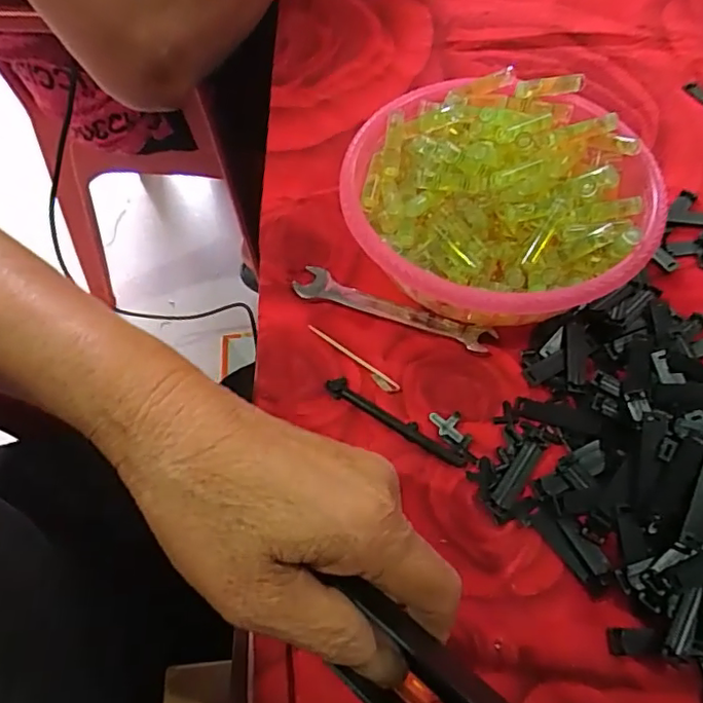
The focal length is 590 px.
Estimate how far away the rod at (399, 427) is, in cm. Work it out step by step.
Edges: (326, 381), (466, 466)
Actual span parallel to the image plane ~ 8.3 cm
Apparent span = sqrt((466 - 326)**2 + (466 - 381)**2) = 164 px
Distance from the camera = focal length * actual span / apparent span = 590 * 8.3 / 164 = 29.9 cm
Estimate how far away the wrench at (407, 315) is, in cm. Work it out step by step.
Edges: (309, 281), (497, 339)
Actual span parallel to the image plane ~ 11.2 cm
Apparent span = sqrt((497 - 309)**2 + (339 - 281)**2) = 197 px
Distance from the camera = focal length * actual span / apparent span = 590 * 11.2 / 197 = 33.5 cm
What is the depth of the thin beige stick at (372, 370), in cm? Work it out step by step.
Edges: (308, 327), (397, 392)
Actual span parallel to the image plane ~ 6.0 cm
Apparent span = sqrt((397 - 308)**2 + (392 - 327)**2) = 110 px
Distance from the camera = focal length * actual span / apparent span = 590 * 6.0 / 110 = 32.2 cm
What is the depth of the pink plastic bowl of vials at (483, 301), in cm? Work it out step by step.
Edges: (339, 203), (667, 203)
Actual span parallel to the image plane ~ 18.8 cm
Apparent span = 667 - 339 = 328 px
Distance from the camera = focal length * actual span / apparent span = 590 * 18.8 / 328 = 33.8 cm
